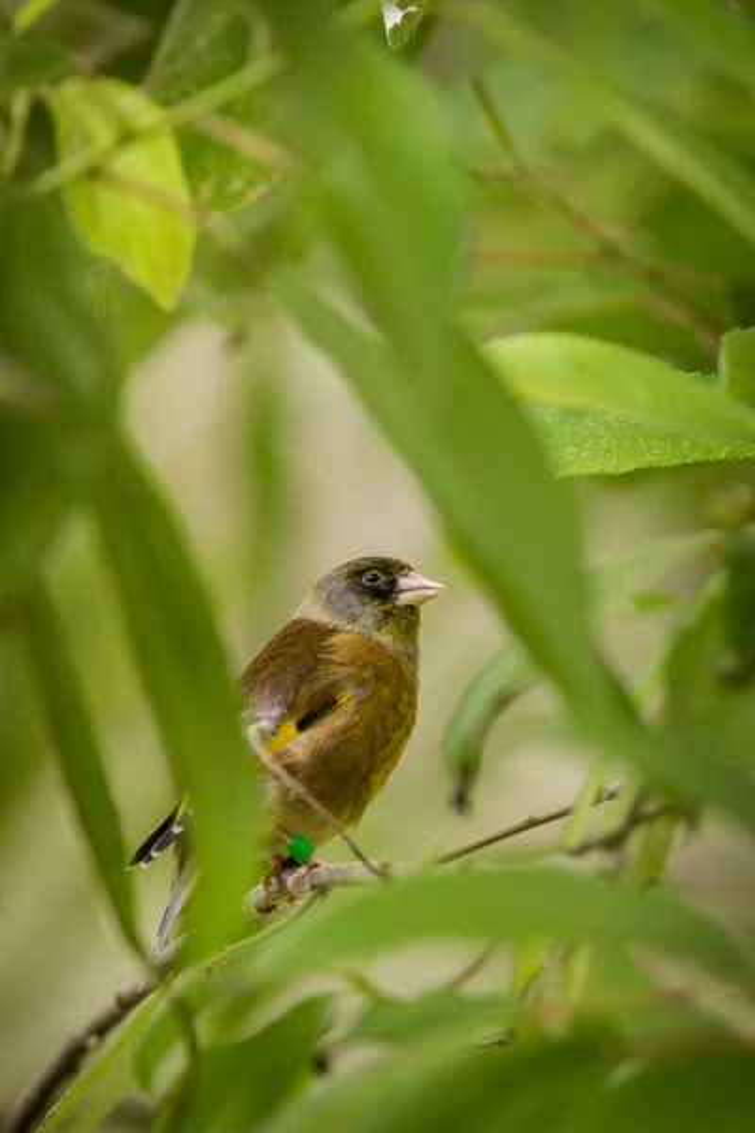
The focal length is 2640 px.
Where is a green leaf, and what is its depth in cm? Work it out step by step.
Position in the image: (184, 693)
Opposite edges: (123, 448), (236, 928)
Size in the image = sqrt((236 - 123)^2 + (928 - 448)^2) = 493 px
Real size ≈ 8.4 cm
Distance = focal length * real size / size in the image = 2640 * 8.4 / 493 = 45.0 cm
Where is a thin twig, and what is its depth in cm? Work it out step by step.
Position in the image: (599, 231)
Opposite edges: (472, 91), (716, 344)
Size in the image = sqrt((716 - 472)^2 + (344 - 91)^2) = 351 px
Real size ≈ 9.4 cm
Distance = focal length * real size / size in the image = 2640 * 9.4 / 351 = 70.7 cm
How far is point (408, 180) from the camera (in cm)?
44.8
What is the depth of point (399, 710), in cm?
73.1
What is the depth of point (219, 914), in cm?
45.2
